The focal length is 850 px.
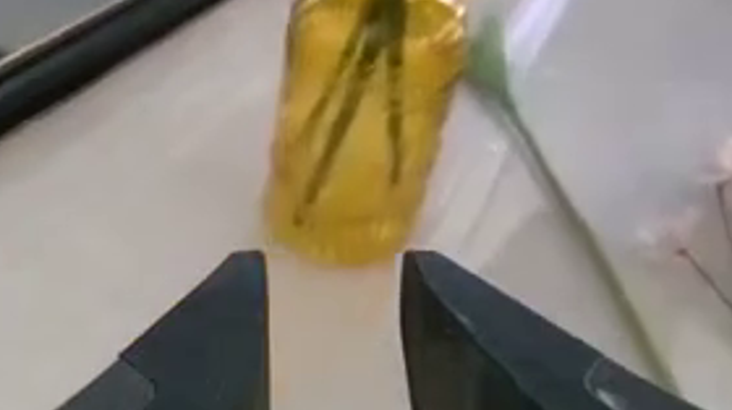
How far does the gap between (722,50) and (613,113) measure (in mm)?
138

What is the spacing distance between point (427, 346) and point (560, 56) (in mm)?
455

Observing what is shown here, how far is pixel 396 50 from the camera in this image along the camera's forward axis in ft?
0.962

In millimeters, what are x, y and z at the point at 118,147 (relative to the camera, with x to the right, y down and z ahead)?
(-113, -26, 376)

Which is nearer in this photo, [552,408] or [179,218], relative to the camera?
[552,408]

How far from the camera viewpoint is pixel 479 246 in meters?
0.374

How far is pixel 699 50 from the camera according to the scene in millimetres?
565

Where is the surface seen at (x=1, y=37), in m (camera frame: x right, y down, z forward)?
(-0.893, -0.408, 1.956)

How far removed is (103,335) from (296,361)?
0.226 feet

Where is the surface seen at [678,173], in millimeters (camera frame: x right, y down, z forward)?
(155, -17, 448)

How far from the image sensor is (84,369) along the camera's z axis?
0.281m

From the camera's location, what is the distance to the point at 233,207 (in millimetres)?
360

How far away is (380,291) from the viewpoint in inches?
13.37

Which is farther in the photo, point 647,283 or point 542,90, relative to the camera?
point 542,90

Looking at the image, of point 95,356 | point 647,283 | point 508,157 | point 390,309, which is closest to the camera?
point 95,356

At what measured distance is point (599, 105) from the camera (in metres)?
0.487

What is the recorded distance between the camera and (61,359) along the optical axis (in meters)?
0.281

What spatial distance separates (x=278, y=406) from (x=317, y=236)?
0.073 metres

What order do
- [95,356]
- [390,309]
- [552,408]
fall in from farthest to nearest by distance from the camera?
[390,309], [95,356], [552,408]

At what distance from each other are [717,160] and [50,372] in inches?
11.55

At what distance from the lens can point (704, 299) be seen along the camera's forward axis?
0.375 m

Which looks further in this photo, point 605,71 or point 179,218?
point 605,71

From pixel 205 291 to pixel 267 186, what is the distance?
26.6 centimetres
